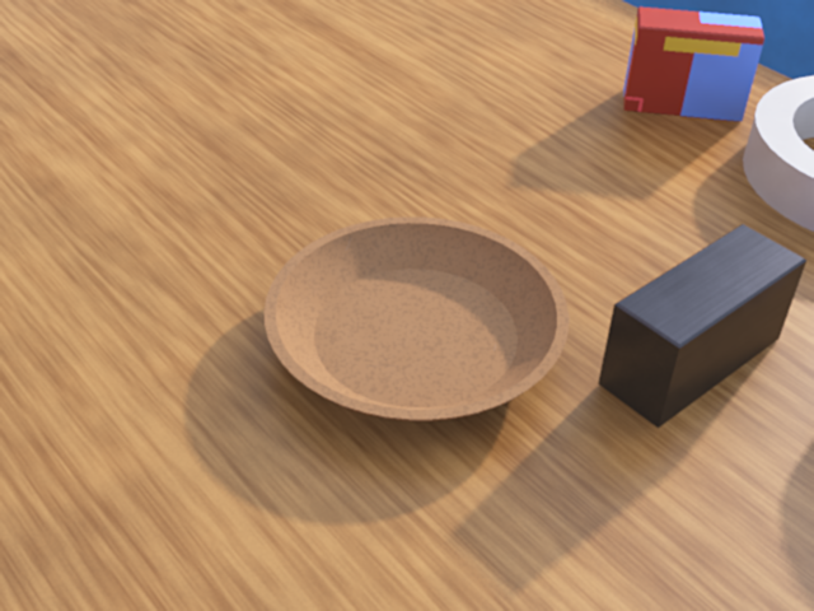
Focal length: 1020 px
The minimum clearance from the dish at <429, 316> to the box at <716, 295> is 14 mm.
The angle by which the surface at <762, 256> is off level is 0 deg.
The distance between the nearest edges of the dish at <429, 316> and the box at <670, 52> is 145 mm.
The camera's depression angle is 41 deg.
